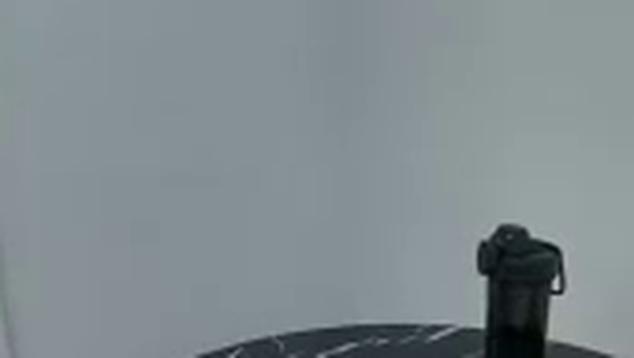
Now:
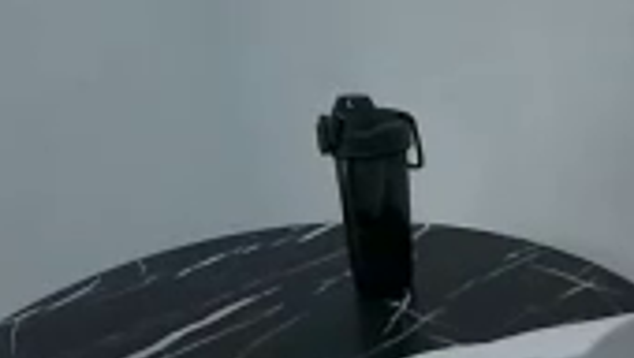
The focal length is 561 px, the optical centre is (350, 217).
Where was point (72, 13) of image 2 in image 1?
[218, 94]
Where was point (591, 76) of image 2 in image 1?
out of view
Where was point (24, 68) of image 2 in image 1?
[167, 139]
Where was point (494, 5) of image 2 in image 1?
[625, 146]
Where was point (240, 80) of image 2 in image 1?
[362, 175]
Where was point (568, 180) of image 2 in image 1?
out of view
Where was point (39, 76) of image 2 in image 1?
[180, 148]
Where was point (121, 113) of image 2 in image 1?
[248, 192]
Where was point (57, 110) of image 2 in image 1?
[192, 181]
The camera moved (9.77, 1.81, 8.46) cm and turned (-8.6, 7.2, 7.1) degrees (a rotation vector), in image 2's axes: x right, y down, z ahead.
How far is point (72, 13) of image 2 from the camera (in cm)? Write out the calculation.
Match in image 1: (218, 94)
Lens distortion: too large to triangulate
Depth ~ 120.9 cm
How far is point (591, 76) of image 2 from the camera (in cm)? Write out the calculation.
Match in image 1: out of view, so can't triangulate
Depth ~ 68.6 cm
